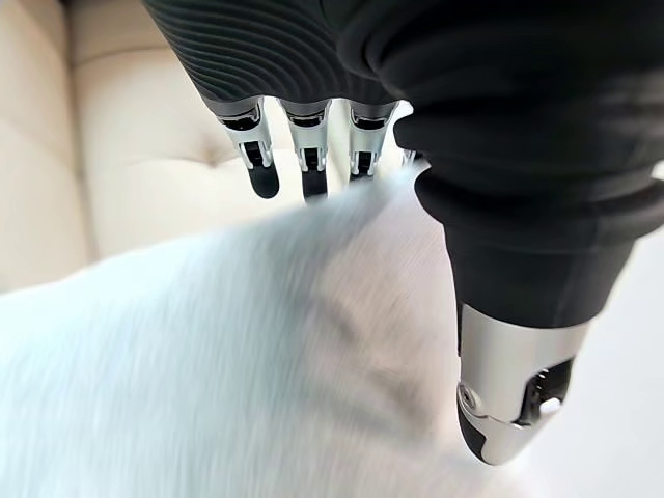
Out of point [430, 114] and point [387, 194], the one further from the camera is point [387, 194].
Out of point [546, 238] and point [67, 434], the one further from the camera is point [67, 434].
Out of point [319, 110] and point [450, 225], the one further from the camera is point [319, 110].
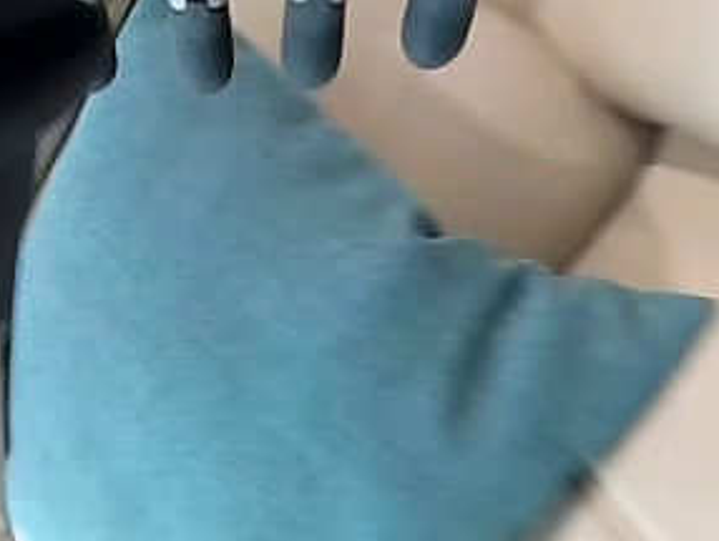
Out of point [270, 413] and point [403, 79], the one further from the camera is point [403, 79].
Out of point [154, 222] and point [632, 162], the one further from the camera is point [632, 162].
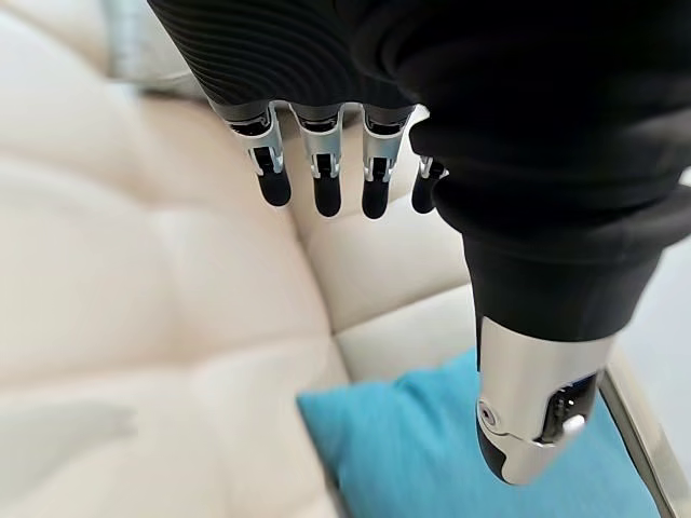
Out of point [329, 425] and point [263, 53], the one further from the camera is point [329, 425].
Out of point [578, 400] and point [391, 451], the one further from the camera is point [391, 451].
